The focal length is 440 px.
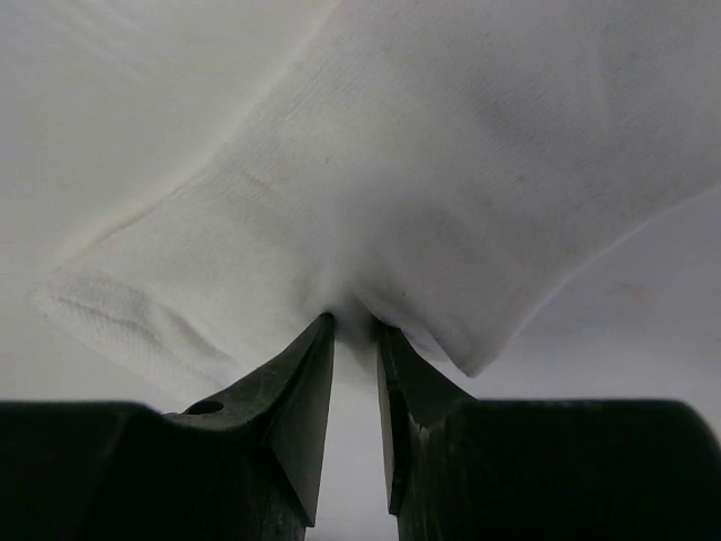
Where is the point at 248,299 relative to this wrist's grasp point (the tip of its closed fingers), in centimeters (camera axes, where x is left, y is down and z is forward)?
(3.5, -0.8, -0.4)

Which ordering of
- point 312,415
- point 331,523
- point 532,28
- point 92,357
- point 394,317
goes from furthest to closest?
point 331,523
point 92,357
point 394,317
point 312,415
point 532,28

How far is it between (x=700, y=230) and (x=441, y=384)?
0.283 ft

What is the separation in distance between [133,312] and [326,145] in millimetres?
93

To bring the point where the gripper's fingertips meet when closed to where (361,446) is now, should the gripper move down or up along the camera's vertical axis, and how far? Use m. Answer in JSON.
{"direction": "down", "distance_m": 0.073}

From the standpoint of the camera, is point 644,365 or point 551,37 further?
point 644,365

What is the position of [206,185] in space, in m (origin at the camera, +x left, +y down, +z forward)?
(0.042, -0.021, 0.114)

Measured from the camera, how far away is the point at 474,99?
94 mm

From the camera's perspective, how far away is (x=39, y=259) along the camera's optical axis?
0.453 ft

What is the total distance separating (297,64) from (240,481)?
7.8 cm

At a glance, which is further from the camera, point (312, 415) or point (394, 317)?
point (394, 317)

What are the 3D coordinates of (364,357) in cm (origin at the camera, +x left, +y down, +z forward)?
(0.2, 3.4, 16.6)

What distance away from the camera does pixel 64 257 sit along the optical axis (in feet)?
0.448

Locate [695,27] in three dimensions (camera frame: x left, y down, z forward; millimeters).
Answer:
(-61, -45, 82)

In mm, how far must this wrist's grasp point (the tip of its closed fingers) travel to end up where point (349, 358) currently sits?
24

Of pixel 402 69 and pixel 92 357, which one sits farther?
pixel 92 357

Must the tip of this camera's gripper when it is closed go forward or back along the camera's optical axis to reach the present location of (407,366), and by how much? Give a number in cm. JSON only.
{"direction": "back", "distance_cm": 5.2}

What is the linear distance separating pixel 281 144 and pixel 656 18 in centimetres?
7.9

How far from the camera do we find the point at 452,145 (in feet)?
0.335

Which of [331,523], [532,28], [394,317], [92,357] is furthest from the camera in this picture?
[331,523]

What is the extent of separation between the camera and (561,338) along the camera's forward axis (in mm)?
152

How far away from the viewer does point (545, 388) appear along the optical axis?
0.174 metres

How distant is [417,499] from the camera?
64mm

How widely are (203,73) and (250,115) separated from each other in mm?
13

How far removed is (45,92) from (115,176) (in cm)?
2.3

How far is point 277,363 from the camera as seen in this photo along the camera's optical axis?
0.329 feet

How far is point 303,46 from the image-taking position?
0.292ft
